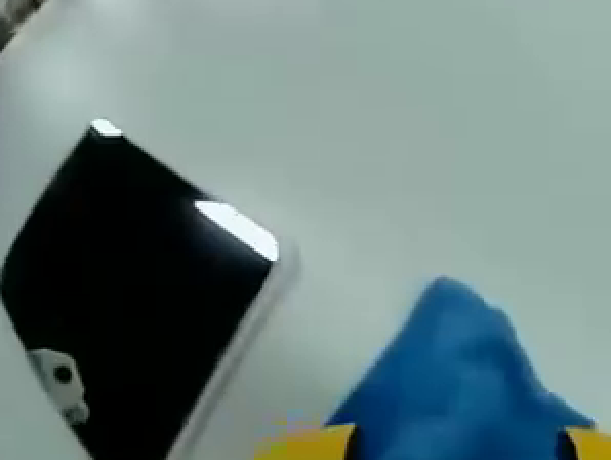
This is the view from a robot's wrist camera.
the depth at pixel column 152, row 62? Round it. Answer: roughly 34 centimetres
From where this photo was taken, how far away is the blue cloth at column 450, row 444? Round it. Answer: roughly 13 centimetres
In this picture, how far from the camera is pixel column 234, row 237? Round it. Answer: roughly 22 centimetres
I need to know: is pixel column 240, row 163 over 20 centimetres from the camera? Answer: yes
